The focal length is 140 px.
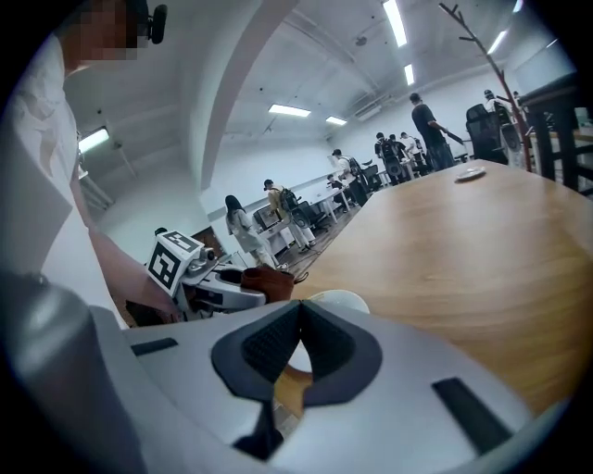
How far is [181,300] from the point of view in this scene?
15.0 centimetres

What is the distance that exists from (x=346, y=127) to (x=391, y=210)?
19.044 ft

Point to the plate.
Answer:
(338,301)

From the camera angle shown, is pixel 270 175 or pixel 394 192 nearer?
pixel 394 192

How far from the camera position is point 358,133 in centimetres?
435.8

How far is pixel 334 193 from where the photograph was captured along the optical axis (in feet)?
12.946

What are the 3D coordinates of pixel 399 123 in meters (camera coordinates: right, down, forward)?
(3.356, -3.712, 3.386)

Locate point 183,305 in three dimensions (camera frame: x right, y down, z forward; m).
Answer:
(-0.165, 0.101, 0.153)

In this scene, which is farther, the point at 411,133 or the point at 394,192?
the point at 411,133

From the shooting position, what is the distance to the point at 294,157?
3990mm

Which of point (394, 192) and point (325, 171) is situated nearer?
point (394, 192)

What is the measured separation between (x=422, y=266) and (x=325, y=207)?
392.4 cm

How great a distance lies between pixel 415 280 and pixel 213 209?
2.965 m

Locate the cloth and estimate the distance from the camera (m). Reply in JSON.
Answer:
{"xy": [268, 277], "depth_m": 0.202}

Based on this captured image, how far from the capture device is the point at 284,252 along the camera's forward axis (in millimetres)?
3504

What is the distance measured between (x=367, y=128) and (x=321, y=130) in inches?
65.84

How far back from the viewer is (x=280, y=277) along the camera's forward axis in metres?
0.210

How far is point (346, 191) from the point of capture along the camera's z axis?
410.9cm

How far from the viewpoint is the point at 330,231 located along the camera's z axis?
3312 millimetres
